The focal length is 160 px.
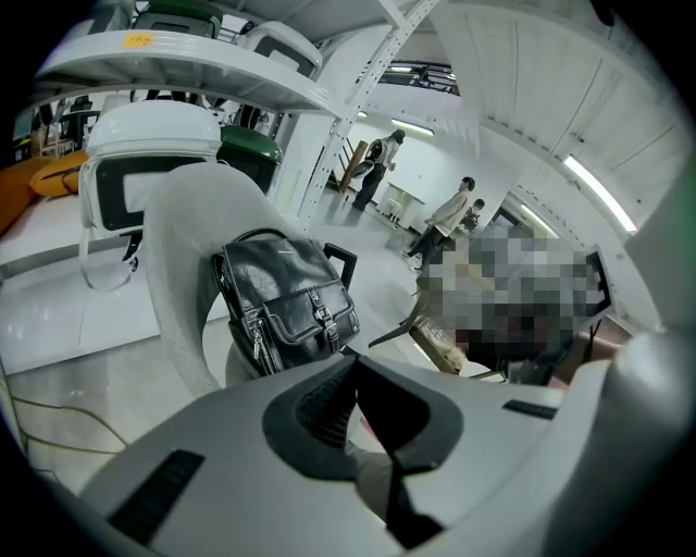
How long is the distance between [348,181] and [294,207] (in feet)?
12.603

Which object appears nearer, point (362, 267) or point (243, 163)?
point (243, 163)

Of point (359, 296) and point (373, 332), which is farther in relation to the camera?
point (359, 296)

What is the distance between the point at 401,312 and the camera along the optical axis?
1519 millimetres

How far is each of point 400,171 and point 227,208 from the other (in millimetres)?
4735

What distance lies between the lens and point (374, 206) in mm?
4147

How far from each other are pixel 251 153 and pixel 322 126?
0.562 meters

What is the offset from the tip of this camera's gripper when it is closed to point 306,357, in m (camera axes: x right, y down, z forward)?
(-0.081, 0.078, 0.141)

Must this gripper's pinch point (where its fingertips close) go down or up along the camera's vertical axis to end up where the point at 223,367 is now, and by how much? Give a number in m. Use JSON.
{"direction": "down", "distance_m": 0.340}

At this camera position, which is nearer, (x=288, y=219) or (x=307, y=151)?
(x=288, y=219)

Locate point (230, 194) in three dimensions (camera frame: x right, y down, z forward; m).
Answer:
(-0.244, -0.171, 0.268)

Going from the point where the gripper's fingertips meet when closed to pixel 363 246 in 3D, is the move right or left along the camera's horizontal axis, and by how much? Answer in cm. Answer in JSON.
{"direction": "right", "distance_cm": 18.5}

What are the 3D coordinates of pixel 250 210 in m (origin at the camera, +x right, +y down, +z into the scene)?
(-0.229, -0.156, 0.329)

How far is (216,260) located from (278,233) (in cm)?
17.4

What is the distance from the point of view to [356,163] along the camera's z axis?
11.633 feet

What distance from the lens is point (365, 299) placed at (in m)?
1.441

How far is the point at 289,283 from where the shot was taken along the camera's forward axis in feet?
0.959

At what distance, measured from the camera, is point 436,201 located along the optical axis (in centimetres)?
366.5

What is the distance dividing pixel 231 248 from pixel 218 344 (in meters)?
0.642

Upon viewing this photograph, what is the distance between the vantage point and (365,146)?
332.9 cm

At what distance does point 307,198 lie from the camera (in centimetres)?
54.7

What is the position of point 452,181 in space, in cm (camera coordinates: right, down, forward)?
(255.3, -241.6, 334.6)

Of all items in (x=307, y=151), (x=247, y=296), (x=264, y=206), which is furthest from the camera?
(x=307, y=151)

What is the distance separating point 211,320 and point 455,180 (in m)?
4.986

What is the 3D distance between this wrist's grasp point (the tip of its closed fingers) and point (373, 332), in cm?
114.4

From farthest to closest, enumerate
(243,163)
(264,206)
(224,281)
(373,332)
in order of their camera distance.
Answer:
(373,332), (243,163), (264,206), (224,281)

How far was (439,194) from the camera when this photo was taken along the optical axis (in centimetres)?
358.4
